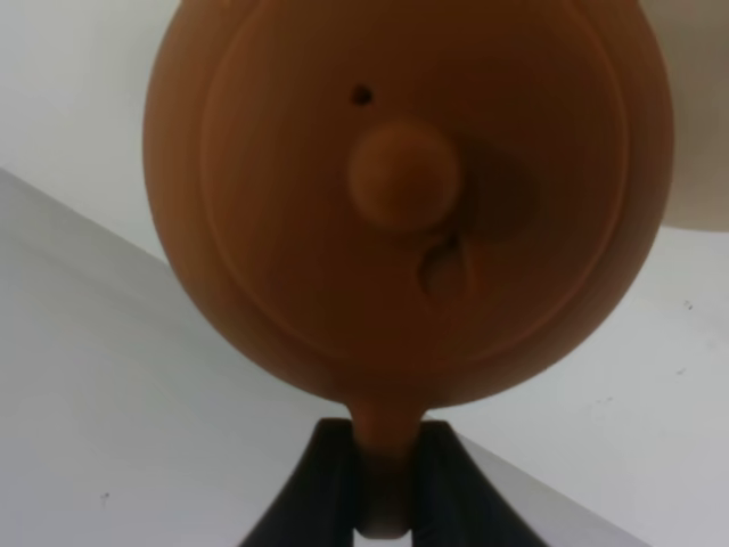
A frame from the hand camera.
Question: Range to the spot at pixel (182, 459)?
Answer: About 37.5 cm.

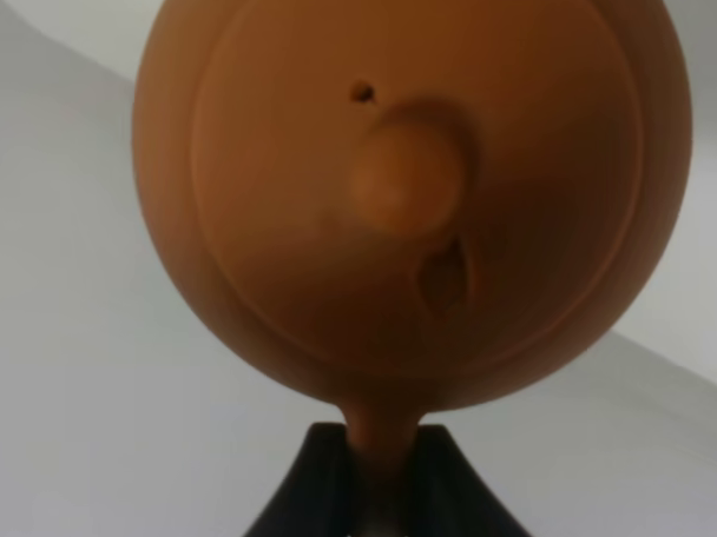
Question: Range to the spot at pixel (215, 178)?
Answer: About 9.4 cm.

